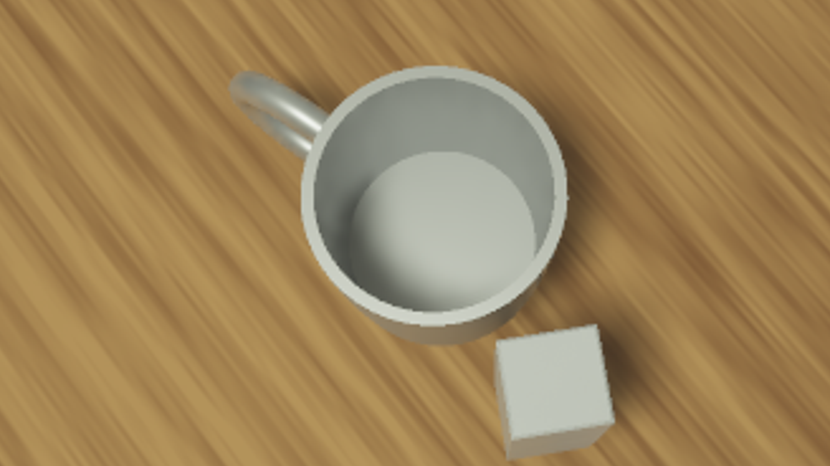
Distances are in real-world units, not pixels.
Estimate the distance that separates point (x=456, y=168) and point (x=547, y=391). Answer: 12 centimeters
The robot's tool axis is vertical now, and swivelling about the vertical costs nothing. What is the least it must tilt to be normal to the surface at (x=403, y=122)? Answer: 87°
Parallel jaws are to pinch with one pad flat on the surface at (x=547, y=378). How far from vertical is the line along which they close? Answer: 0°
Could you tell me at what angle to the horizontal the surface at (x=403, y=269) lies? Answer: 0°
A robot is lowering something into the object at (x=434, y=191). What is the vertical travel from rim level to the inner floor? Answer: 7 centimeters
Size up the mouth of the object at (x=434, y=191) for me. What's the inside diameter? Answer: 7 centimeters
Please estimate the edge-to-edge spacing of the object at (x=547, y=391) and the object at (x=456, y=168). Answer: 1 centimeter
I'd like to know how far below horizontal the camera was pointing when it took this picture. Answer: 77°
